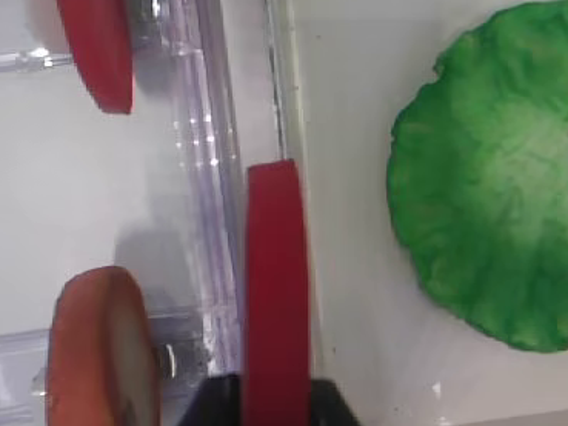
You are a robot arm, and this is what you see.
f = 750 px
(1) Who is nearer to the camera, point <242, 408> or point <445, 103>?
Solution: point <242, 408>
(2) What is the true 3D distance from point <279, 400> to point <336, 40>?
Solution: 0.196 m
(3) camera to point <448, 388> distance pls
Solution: 0.293 m
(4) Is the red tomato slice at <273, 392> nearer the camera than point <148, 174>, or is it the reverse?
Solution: the red tomato slice at <273, 392>
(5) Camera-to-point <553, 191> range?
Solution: 0.265 m
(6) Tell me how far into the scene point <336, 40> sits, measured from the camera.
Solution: 0.270 m
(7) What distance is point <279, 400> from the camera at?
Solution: 0.095 m
